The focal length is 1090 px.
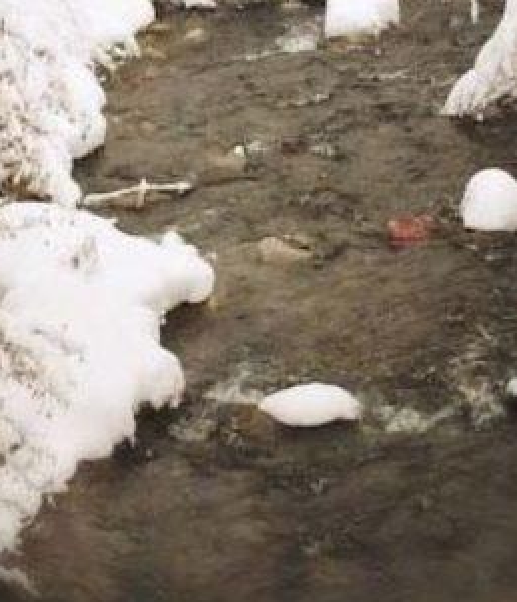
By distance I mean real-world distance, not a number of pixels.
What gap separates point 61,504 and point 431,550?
1.50m

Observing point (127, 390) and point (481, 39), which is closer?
point (127, 390)

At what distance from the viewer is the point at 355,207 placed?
662 cm

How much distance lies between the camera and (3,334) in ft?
13.4

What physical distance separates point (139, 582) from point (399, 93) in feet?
14.9

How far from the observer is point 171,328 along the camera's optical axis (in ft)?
18.7

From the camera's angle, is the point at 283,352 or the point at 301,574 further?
the point at 283,352

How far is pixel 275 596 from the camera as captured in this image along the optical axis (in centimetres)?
434

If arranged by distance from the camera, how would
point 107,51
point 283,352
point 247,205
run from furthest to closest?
1. point 107,51
2. point 247,205
3. point 283,352

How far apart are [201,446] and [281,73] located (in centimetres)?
391

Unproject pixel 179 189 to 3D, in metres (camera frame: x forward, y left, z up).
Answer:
(6.82, 0.50, 0.70)

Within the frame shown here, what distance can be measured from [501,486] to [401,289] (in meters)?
1.42

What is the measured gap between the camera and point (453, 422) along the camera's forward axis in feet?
16.8

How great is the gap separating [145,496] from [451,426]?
1.41m

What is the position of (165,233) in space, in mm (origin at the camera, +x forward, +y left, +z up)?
(6303, 542, 391)

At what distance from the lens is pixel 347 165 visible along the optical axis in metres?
7.00

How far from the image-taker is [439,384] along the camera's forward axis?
533 centimetres

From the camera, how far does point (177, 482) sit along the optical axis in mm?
4828

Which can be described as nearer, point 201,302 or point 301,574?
point 301,574

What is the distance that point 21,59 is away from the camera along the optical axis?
377 centimetres

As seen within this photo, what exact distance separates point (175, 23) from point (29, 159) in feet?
16.7

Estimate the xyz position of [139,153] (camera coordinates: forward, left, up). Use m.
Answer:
(7.22, 0.80, 0.99)

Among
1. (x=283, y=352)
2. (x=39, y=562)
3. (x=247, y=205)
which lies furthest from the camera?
(x=247, y=205)
